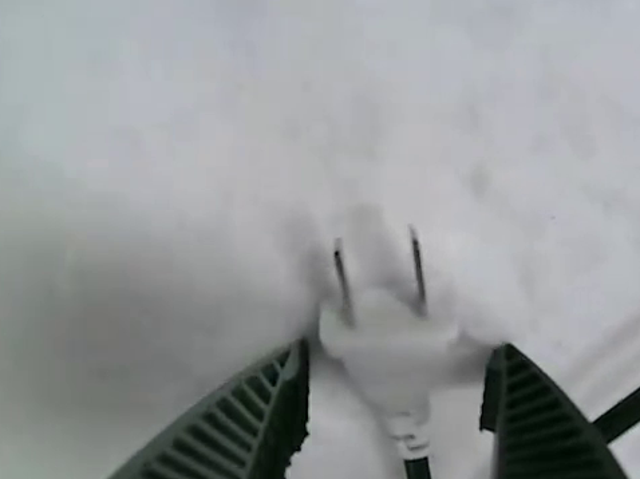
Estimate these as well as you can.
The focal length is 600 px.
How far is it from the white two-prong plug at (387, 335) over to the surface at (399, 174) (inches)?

Roughly 1.3 inches.

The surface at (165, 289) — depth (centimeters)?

About 12.0 centimeters from the camera.

